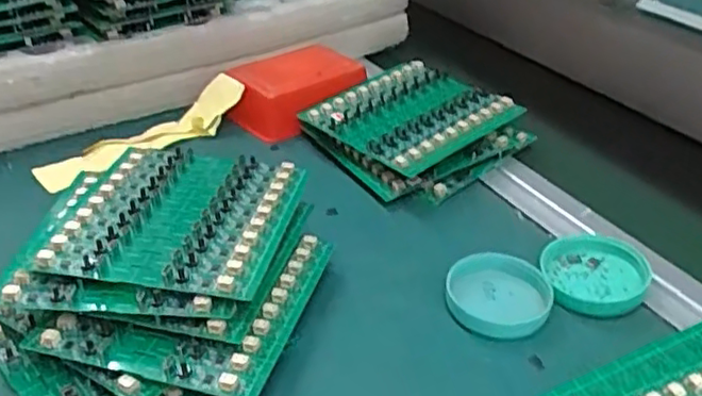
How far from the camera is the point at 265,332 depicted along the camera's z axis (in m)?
0.372

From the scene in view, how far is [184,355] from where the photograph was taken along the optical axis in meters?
0.355

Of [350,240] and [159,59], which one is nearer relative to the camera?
[350,240]

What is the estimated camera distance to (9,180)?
1.774 ft

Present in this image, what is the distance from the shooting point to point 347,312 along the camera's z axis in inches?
16.45

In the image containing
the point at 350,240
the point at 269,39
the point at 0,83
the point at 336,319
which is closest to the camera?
the point at 336,319

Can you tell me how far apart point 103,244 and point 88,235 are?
18 mm

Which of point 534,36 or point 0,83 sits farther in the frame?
point 534,36

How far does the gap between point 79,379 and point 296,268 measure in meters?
0.136

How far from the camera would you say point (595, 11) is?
85.5 cm

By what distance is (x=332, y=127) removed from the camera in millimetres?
566

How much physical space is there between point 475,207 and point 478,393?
185 mm

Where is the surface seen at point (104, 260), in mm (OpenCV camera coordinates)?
(-137, 35, 375)

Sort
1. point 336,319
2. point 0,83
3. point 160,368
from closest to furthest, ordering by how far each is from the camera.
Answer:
point 160,368
point 336,319
point 0,83

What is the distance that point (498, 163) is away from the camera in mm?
561

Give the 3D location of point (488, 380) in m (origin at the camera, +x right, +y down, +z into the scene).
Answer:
(0.077, 0.102, 0.379)

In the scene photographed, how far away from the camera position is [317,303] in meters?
0.414

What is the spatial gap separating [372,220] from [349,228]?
0.071ft

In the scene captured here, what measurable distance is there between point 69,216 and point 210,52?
0.289 m

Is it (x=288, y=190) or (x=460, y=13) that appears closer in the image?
(x=288, y=190)

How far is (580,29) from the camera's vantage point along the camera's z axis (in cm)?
88.1

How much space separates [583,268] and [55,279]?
32.9 centimetres

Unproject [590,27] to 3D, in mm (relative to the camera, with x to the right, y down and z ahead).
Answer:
(310, -221, 874)
